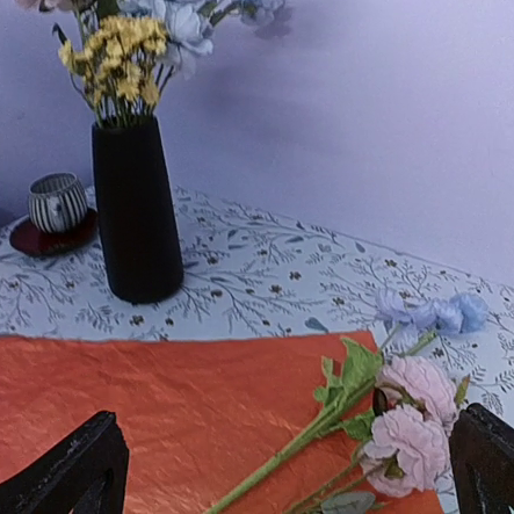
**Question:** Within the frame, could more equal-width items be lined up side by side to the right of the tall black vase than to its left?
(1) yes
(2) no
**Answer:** 1

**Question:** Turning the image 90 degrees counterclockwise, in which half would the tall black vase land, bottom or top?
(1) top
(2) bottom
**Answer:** 2

